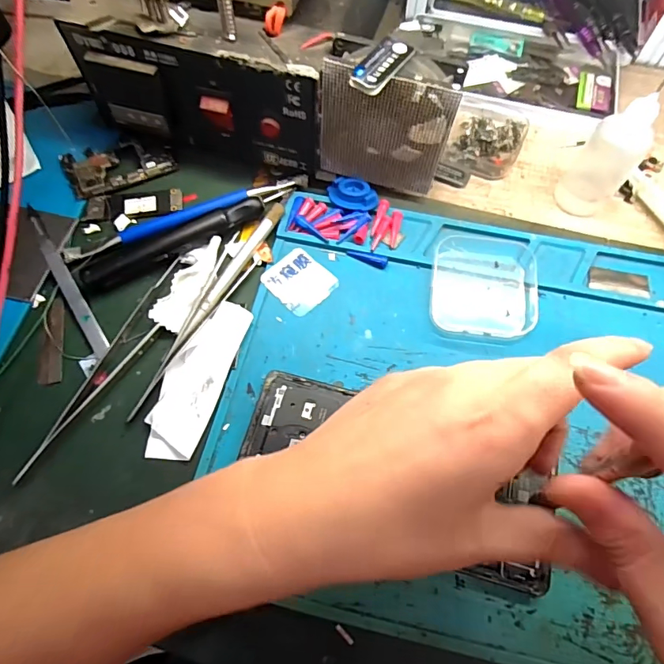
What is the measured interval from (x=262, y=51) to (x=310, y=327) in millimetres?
160

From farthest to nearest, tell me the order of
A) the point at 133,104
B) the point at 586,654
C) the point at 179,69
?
the point at 133,104 → the point at 179,69 → the point at 586,654

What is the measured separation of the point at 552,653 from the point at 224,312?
0.24 m

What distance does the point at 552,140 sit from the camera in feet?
1.15

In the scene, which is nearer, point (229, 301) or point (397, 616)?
point (397, 616)

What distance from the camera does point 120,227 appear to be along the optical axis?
0.31m

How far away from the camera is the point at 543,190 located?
33.3cm

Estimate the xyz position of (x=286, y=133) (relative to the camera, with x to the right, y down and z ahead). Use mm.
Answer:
(-29, -127, 290)

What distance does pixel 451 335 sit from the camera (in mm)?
276

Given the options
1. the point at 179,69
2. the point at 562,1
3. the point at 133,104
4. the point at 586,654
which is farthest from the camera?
the point at 562,1

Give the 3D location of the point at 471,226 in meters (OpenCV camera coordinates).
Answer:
(0.095, -0.071, 0.307)

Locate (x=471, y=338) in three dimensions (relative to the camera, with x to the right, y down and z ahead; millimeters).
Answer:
(85, 4, 275)

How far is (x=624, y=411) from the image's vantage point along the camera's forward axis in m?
0.12

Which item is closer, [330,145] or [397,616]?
[397,616]

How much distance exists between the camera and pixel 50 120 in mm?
344

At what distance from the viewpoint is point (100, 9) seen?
0.27 m

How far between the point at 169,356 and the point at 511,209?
0.25 metres

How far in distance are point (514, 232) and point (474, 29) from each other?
219mm

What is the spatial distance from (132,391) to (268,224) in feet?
0.44

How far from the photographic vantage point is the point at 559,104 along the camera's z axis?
363 millimetres

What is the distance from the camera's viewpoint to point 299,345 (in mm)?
273

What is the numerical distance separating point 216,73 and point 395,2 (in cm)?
23.3

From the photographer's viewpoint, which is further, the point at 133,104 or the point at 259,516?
the point at 133,104
